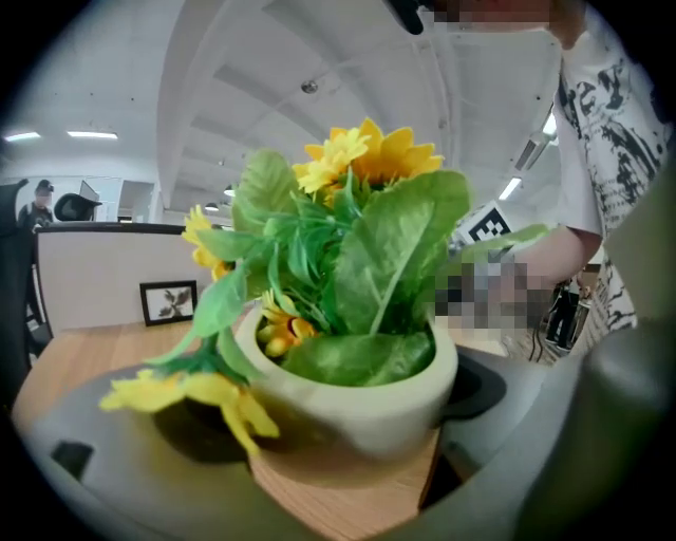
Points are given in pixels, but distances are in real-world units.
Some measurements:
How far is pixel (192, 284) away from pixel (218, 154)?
15.3ft
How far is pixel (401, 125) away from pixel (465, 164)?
5.9ft
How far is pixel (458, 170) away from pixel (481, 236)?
15.3ft
